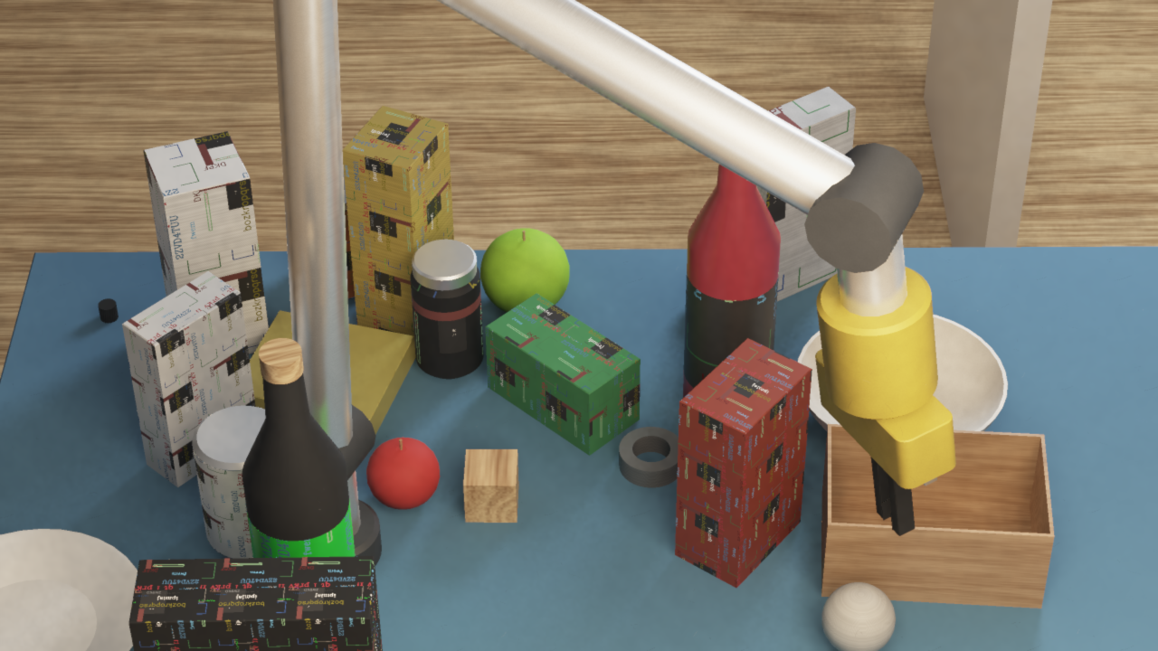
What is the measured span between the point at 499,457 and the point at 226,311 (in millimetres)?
253

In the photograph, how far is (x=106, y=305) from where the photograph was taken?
84.53 inches

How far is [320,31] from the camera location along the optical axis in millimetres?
1568

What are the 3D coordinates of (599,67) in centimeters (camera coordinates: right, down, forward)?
(1.3, -15.9, 146.4)

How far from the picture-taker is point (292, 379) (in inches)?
65.63

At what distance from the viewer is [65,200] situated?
3.50 metres

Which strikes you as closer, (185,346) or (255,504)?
(255,504)

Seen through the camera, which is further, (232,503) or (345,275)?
(232,503)

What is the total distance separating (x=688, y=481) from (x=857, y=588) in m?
0.15

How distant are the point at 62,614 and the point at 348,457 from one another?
26.7cm

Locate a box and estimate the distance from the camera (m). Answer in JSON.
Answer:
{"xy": [186, 369], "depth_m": 1.930}

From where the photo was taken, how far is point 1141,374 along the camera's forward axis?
209.1 cm

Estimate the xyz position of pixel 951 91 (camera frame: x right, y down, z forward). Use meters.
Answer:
(0.532, -0.334, 3.400)

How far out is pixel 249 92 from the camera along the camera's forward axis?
370.6 centimetres

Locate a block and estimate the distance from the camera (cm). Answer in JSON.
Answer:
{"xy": [491, 485], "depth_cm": 193.2}

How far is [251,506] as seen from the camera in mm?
1736

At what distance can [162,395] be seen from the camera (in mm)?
1923

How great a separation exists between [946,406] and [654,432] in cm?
25.8

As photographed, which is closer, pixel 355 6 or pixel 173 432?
pixel 173 432
